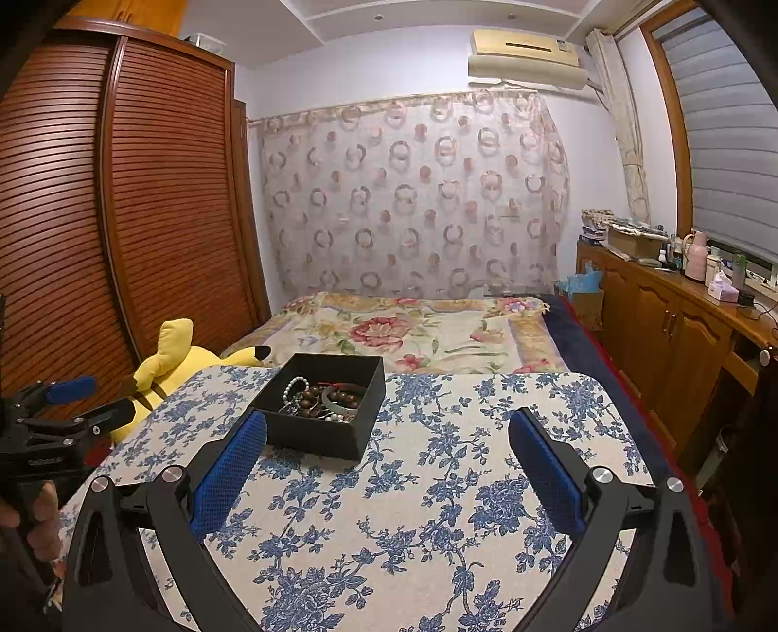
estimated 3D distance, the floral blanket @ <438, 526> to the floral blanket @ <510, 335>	39.5 inches
